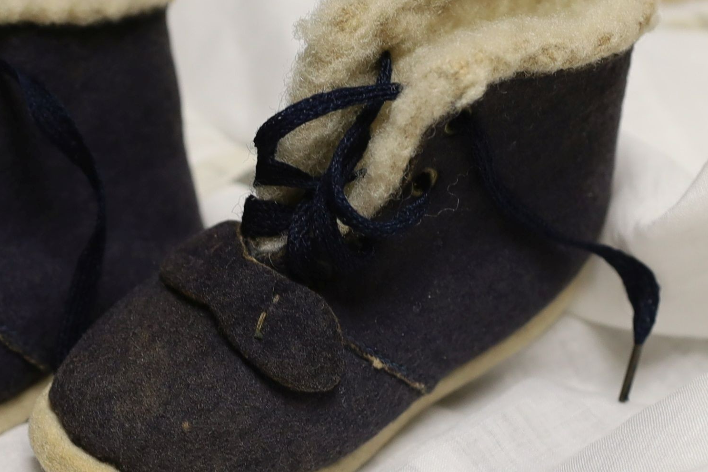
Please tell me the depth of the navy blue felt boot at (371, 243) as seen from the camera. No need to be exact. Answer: 0.26 m.
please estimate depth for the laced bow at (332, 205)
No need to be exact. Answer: 0.25 m.
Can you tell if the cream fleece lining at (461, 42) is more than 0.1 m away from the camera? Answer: Yes.
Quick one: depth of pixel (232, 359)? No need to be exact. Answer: 0.25 m.
